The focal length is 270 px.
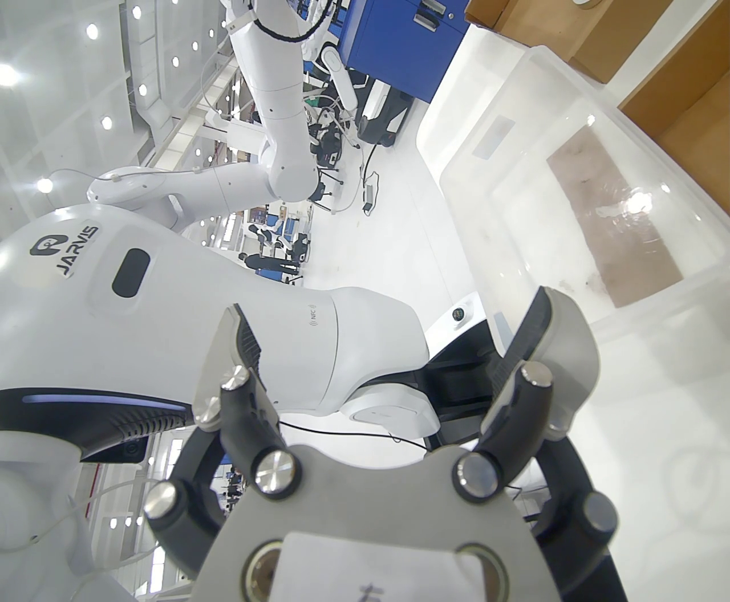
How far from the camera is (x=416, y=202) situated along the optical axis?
1961 mm

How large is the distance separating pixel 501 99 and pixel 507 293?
0.25 m

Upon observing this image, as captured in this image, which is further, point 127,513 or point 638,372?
point 127,513

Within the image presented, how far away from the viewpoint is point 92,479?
2729mm

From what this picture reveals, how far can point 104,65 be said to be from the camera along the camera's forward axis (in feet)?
9.71

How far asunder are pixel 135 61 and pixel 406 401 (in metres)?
5.71

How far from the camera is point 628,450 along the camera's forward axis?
9.84 inches

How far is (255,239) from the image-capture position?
4.16m

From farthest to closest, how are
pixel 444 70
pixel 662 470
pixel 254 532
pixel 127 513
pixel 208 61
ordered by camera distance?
1. pixel 208 61
2. pixel 127 513
3. pixel 444 70
4. pixel 662 470
5. pixel 254 532

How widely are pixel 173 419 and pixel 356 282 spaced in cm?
237.1

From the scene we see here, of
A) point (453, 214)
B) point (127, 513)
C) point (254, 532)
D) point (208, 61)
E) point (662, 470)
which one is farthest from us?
point (208, 61)

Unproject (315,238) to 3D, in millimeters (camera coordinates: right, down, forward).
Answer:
(-867, -761, 4067)

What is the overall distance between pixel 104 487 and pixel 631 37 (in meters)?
5.15

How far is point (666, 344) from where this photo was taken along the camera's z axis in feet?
0.78

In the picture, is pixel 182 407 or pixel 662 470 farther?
pixel 182 407

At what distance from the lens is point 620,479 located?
0.25 metres

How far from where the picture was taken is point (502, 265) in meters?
0.40

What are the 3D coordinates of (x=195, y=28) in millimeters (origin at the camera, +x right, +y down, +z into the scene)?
(-3212, -4630, 4370)

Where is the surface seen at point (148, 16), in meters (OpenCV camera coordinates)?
(-3.214, -3.836, 3.323)

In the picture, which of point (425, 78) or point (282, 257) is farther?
point (282, 257)

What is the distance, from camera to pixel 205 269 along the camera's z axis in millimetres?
362

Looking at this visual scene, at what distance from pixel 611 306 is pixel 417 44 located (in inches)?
56.24

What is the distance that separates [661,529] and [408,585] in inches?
13.40
